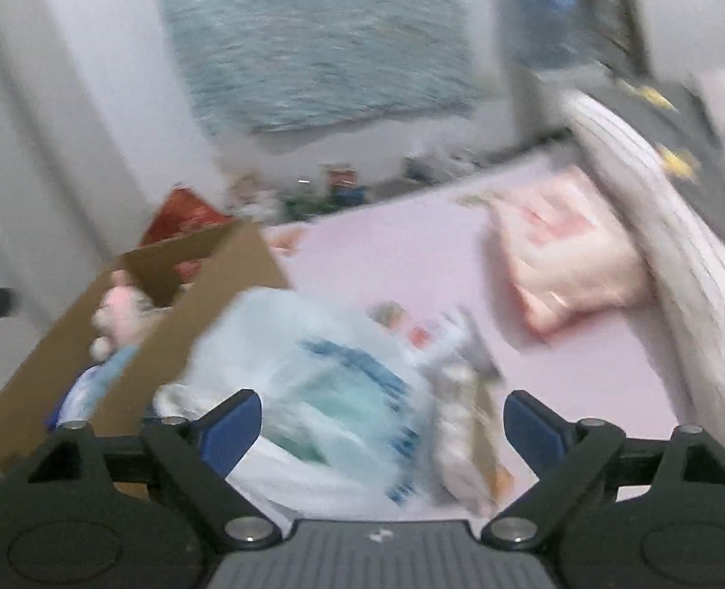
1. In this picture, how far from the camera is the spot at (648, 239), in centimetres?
31.0 cm
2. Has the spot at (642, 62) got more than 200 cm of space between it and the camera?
No
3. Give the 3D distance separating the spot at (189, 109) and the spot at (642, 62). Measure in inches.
72.5 in
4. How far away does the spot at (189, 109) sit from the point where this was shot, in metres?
1.771 m
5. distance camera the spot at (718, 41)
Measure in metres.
1.136 m
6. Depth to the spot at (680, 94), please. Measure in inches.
18.8 in
